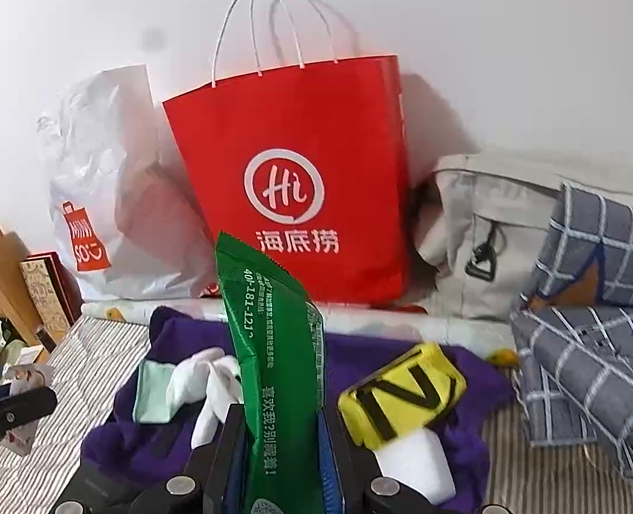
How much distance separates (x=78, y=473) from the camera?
0.726ft

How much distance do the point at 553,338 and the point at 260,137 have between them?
12.56 inches

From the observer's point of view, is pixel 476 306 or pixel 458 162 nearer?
pixel 458 162

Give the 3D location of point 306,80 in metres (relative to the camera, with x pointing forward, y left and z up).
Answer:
(0.307, 0.006, 0.162)

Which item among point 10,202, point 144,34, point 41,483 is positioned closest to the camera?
point 41,483

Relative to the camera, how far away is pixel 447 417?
10.15 inches

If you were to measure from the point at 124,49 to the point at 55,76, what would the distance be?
6.69 inches

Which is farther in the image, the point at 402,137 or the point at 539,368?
the point at 402,137

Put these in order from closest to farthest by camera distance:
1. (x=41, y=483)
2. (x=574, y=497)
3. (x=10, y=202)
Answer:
(x=574, y=497) → (x=41, y=483) → (x=10, y=202)

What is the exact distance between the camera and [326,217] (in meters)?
0.38

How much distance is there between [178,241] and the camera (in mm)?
451

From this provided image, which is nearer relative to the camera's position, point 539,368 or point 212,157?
point 539,368

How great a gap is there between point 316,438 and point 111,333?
0.48 m

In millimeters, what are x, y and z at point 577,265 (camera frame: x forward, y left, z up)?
(274, -238, 5)

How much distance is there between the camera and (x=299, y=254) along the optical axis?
415mm

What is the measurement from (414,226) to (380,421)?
226 millimetres

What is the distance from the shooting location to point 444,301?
414 millimetres

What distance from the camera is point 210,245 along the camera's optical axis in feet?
1.62

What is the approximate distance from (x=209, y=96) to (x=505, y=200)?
30.3cm

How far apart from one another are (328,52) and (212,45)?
0.489ft

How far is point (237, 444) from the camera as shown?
3.39 inches

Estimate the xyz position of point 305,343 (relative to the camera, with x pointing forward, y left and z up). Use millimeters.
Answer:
(114, 3, -27)

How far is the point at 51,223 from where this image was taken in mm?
672
